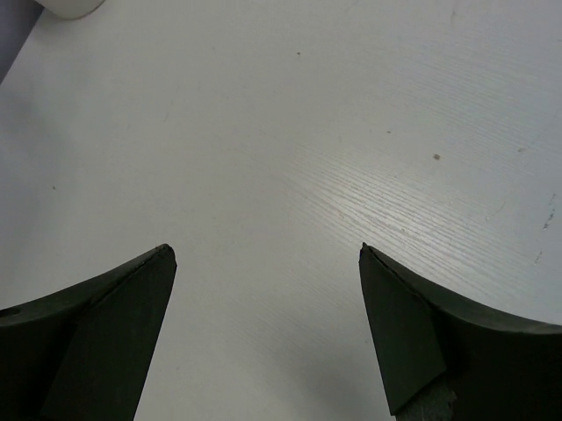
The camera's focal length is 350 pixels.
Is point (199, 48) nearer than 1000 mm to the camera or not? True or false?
True.
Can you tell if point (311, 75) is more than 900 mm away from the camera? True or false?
False.
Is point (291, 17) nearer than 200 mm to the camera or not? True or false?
False.
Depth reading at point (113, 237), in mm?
460 mm.
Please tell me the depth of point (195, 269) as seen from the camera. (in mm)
410 mm.
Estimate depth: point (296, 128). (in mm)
401 mm.
